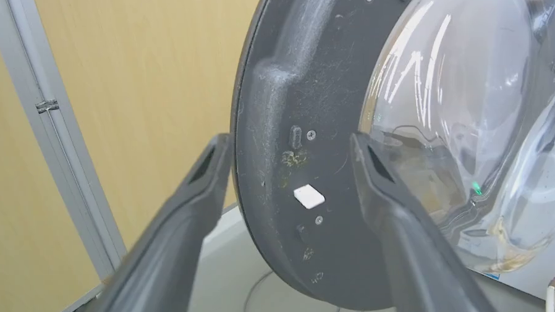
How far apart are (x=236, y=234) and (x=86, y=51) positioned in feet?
2.04

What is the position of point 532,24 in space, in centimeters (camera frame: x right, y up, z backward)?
(19.9, 10.2, -20.7)

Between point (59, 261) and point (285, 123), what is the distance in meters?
0.67

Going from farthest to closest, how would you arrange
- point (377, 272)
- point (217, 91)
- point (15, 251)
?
1. point (217, 91)
2. point (15, 251)
3. point (377, 272)

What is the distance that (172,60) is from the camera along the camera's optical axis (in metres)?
0.67

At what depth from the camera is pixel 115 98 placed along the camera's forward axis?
619mm

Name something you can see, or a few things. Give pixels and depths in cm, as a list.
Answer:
- door [300, 94]: 20.6 cm

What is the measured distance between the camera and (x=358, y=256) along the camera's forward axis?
28.8cm

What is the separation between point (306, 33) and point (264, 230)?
0.15 m

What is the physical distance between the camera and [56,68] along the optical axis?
0.53 m

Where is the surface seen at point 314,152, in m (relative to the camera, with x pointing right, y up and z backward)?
(0.028, 0.003, -0.226)

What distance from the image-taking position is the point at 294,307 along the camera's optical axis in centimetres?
70.6

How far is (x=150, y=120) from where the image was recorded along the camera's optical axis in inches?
26.90

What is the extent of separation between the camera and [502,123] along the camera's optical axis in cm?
22.6

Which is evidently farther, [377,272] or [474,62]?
[377,272]

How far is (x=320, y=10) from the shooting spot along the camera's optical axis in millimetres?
193

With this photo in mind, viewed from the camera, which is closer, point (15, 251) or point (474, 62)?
point (474, 62)

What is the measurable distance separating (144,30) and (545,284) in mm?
932
